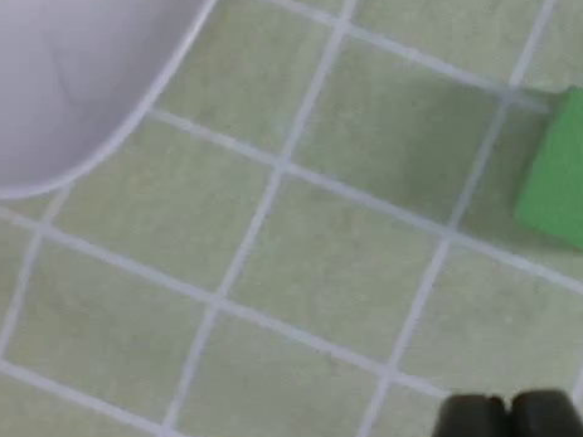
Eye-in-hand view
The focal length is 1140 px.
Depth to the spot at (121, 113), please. Approximately 0.290 m.
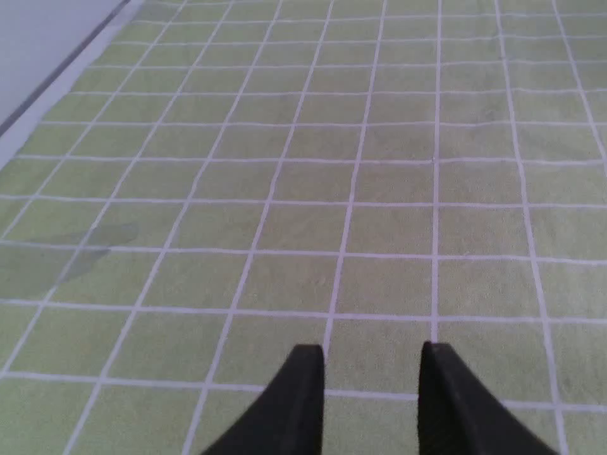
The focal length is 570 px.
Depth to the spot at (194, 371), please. Approximately 0.257 m.
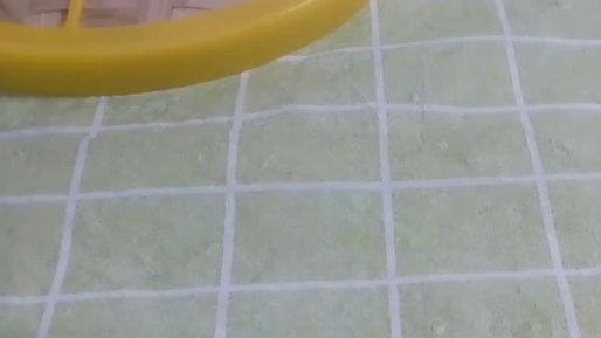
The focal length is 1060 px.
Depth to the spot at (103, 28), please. Approximately 0.377 m.
